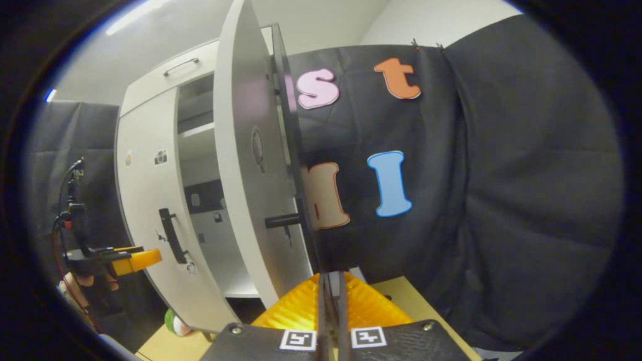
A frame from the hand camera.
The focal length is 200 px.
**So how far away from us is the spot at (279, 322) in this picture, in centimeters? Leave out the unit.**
7.3

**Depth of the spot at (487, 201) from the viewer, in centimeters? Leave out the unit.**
56.8

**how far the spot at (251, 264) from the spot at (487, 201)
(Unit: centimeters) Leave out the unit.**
81.8

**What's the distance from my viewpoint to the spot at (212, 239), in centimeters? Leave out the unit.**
58.8

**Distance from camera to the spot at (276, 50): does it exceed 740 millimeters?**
no

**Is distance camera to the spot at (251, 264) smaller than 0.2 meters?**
yes

